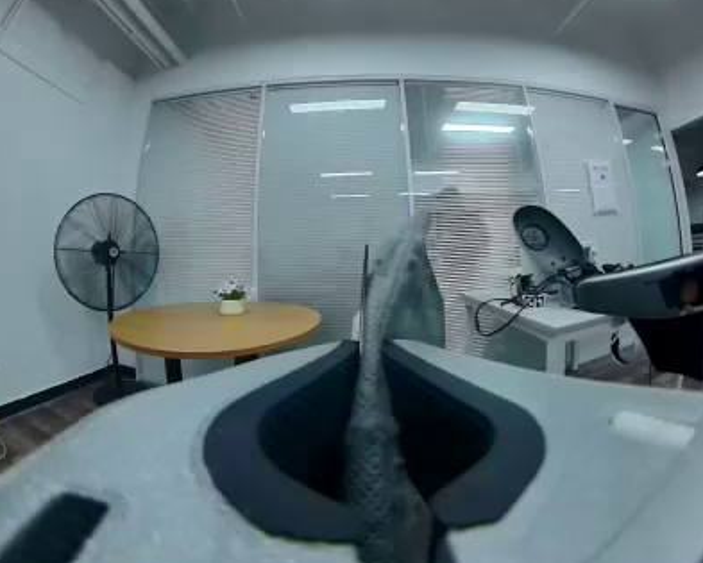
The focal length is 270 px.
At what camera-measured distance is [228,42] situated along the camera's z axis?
65.49 inches

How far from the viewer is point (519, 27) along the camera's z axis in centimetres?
156.7

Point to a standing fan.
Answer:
(106, 252)

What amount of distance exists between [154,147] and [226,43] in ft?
3.70

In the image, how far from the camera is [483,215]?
179.8 centimetres

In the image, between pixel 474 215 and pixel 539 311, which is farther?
pixel 474 215

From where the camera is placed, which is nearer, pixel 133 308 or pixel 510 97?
pixel 510 97

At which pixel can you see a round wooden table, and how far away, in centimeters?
[215, 327], 111.6 centimeters

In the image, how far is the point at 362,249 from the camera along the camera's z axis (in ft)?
6.03

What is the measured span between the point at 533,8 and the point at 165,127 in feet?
12.70

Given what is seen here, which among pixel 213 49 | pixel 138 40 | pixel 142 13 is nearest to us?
pixel 142 13

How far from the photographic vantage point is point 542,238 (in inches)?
52.44

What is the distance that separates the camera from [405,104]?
171.6 cm

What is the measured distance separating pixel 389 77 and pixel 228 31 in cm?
159.6

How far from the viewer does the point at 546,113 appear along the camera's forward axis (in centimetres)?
169.4

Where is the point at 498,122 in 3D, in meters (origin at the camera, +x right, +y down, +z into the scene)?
(1.188, -1.220, 1.718)

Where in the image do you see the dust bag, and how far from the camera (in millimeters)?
(396,295), 125 millimeters

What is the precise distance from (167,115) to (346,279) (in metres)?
2.05

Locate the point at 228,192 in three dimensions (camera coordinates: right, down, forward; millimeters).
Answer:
(-918, -620, 1813)

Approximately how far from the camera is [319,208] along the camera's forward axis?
5.942 feet
